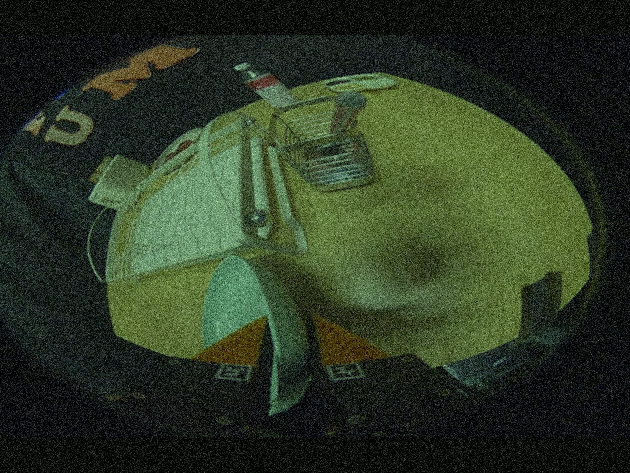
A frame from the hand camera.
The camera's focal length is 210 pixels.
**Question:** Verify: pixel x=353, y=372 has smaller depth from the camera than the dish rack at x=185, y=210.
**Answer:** yes

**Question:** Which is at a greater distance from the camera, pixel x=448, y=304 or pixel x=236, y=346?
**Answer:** pixel x=448, y=304

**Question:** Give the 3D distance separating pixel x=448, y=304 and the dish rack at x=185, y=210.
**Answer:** 43.0 centimeters

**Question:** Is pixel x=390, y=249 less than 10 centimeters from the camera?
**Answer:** no

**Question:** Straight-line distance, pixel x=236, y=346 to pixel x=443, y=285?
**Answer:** 18.5 centimeters

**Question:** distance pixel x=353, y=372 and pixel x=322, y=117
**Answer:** 35.8 centimeters

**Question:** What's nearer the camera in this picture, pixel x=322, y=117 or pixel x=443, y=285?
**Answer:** pixel x=443, y=285

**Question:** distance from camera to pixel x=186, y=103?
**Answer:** 44.4 centimeters

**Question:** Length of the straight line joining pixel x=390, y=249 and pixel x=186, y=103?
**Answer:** 70.1 centimeters

